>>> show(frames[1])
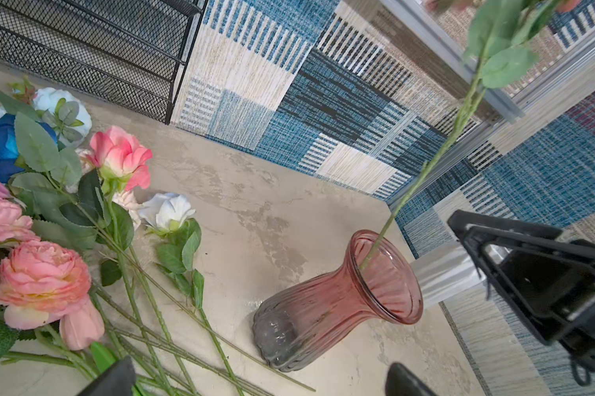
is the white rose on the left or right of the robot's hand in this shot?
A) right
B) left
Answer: B
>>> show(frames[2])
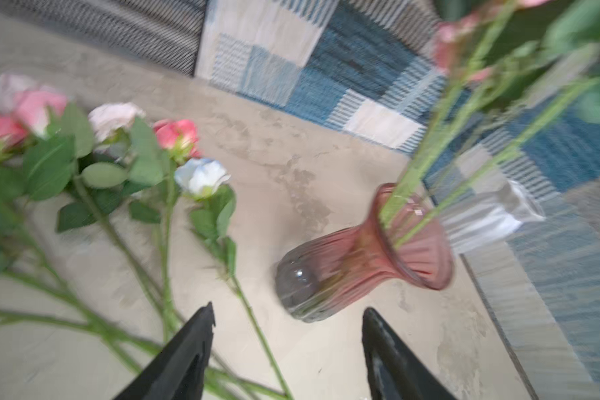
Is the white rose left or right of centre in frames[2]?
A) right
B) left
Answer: B
